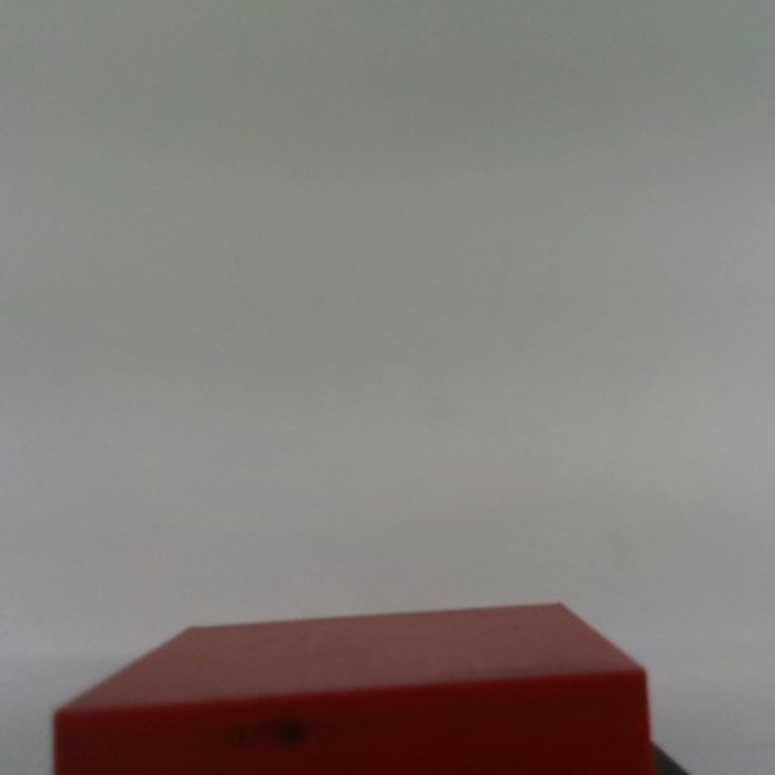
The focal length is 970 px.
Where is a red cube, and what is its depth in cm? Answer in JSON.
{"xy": [351, 689], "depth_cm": 8.7}
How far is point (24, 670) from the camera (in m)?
0.153
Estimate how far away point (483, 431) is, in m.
0.158
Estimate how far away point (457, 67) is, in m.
0.172
